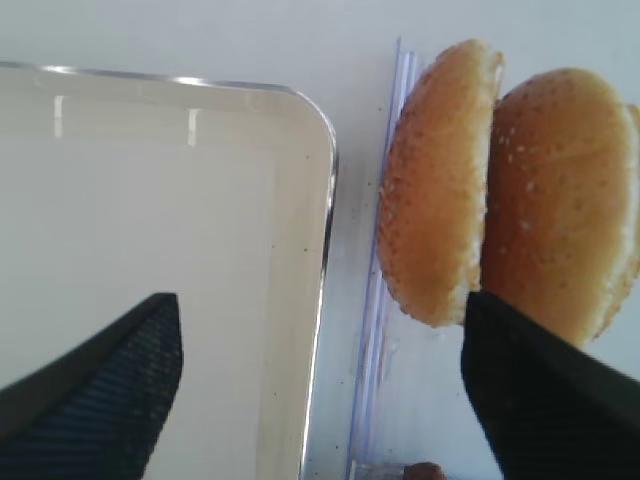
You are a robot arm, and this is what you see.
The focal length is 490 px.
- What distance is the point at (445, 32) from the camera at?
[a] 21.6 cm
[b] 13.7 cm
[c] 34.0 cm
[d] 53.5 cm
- a
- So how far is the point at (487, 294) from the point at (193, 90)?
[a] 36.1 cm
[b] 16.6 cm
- b
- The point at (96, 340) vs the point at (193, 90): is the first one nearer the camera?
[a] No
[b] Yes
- b
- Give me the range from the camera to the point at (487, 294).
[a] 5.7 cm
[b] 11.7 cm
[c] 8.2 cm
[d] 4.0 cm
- b
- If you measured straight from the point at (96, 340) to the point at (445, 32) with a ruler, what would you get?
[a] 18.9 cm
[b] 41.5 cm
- a
